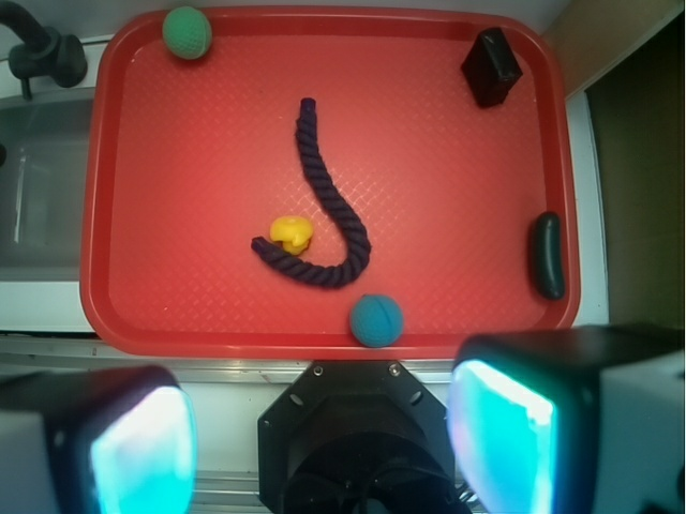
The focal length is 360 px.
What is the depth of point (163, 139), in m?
0.308
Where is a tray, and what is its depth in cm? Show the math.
Pixel: (448, 179)
Edges: (87, 183), (571, 183)
Span in the image = 571 - 87 = 484 px
Actual span ~ 41.6 cm
Distance from the camera = focal length * actual span / span in the image = 360 * 41.6 / 484 = 30.9 cm
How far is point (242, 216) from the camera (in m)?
0.303
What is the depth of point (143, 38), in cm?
30.7
